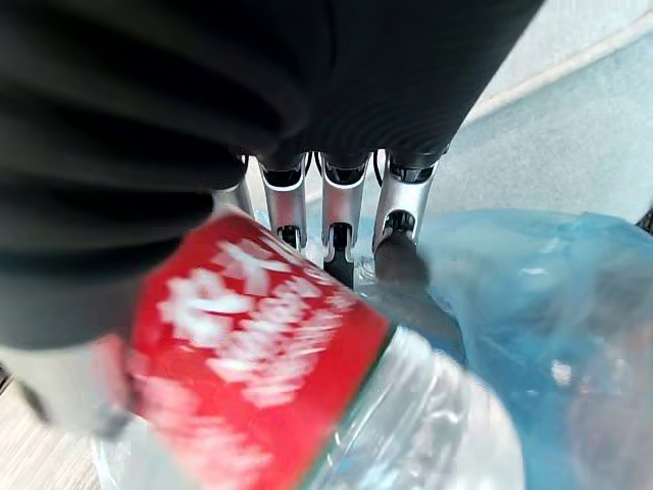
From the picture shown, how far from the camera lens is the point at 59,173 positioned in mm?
43

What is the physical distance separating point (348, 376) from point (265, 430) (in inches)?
0.84

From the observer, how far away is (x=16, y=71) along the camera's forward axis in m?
0.035

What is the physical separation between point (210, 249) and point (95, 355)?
0.116 feet

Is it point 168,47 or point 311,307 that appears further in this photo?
point 311,307

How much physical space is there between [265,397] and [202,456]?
1.8 cm

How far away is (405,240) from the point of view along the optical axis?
12.3 centimetres

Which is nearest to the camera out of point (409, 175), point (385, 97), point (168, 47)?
point (168, 47)

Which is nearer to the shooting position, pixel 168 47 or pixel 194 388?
pixel 168 47

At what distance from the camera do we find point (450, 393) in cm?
7.6

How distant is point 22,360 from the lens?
6.6 cm

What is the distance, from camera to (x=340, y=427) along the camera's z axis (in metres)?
0.068

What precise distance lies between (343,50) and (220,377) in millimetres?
78

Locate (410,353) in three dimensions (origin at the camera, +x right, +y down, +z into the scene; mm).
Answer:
(23, 24, 76)

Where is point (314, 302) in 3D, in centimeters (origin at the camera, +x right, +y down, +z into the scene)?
(0.0, 1.2, 8.2)

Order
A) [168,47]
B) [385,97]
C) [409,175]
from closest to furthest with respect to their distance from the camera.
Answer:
[168,47], [385,97], [409,175]

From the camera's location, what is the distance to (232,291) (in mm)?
91

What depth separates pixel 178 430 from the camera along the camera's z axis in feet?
0.226

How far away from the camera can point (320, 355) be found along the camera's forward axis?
0.074m

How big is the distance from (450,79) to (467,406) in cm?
7.4

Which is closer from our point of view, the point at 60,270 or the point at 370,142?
the point at 60,270

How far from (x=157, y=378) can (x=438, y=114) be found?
0.096m

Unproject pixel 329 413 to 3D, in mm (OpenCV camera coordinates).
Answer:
(3, 35, 68)
